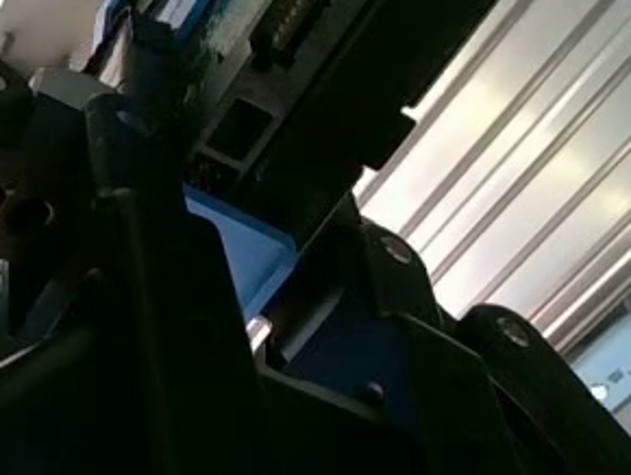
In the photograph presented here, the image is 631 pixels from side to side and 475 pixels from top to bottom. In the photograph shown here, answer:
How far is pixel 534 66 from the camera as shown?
0.524 metres

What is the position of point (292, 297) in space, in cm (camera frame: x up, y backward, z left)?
(-0.9, -14.0, 0.4)

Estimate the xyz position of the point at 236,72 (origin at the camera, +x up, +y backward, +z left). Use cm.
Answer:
(2.3, -12.0, 1.1)

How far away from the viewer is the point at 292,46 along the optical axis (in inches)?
4.72

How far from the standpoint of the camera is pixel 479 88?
526 mm

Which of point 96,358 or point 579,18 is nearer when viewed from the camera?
point 96,358

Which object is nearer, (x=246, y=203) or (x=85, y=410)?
(x=85, y=410)

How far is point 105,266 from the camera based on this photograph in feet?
0.306

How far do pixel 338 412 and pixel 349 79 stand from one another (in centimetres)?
4.7

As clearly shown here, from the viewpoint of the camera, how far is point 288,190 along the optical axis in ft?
0.424

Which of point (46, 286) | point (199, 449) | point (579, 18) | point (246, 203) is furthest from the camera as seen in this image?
point (579, 18)

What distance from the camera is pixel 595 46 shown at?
523 mm

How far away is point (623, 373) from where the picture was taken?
2.047 feet

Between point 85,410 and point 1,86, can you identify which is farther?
point 1,86

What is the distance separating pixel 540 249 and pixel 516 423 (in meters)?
0.498

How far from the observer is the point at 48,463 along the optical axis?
0.072 meters

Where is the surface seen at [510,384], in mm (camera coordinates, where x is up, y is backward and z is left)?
(-19, -123, -25)

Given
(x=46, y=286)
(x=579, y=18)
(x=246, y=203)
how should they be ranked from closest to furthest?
(x=46, y=286)
(x=246, y=203)
(x=579, y=18)

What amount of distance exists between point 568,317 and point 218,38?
1.801ft

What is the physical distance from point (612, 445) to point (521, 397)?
0.040ft

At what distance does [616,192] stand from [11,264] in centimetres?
52.7

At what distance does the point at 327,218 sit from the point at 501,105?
16.67 inches

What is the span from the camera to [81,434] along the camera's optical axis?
77 millimetres
